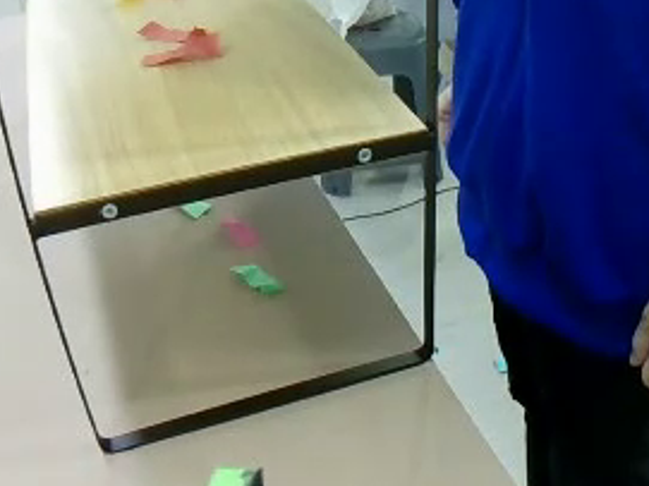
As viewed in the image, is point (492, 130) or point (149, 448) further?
point (492, 130)

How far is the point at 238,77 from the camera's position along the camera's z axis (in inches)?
19.78

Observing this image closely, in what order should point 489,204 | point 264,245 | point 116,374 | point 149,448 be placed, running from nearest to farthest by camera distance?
1. point 149,448
2. point 116,374
3. point 264,245
4. point 489,204

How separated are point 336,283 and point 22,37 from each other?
64.6 cm

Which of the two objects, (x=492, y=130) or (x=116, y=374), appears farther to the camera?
(x=492, y=130)

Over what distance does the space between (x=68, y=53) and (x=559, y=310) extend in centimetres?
42.8

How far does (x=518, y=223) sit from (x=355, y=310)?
17.5cm

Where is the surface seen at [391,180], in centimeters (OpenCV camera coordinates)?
(17.7, -16.6, 229.6)

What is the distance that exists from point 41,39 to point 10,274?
176mm

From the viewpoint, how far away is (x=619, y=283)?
617 millimetres

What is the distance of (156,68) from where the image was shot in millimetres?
517

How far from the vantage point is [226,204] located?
0.69m

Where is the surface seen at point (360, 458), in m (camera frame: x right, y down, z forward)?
(0.018, 0.120, 0.471)

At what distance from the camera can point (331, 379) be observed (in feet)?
1.69

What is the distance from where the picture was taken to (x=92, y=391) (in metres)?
0.52

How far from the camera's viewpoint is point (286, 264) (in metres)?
0.62

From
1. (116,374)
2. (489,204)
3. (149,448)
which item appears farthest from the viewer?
(489,204)

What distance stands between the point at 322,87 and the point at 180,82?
8.6cm

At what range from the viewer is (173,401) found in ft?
1.69

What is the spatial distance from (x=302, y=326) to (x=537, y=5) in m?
0.27

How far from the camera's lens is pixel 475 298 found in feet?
6.20

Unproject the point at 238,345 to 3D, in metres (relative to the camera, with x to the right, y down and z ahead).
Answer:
(-0.056, 0.066, 0.552)
